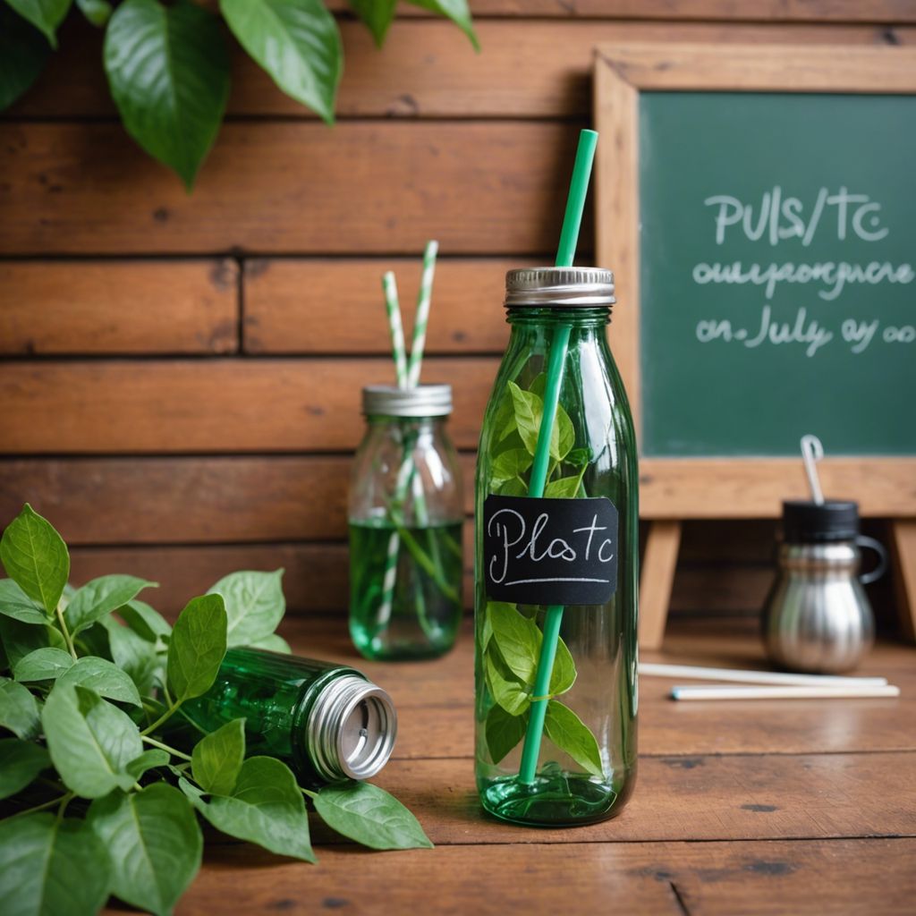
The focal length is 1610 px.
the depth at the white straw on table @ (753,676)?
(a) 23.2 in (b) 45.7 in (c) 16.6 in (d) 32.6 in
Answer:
d
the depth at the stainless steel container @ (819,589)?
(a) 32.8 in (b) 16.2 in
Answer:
a
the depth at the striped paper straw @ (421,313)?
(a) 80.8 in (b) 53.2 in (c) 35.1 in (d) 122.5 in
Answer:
c
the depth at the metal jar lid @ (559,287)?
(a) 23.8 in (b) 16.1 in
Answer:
a
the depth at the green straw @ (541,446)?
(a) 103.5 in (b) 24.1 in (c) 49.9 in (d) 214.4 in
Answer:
b
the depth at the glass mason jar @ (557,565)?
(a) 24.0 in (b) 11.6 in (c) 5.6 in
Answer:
a
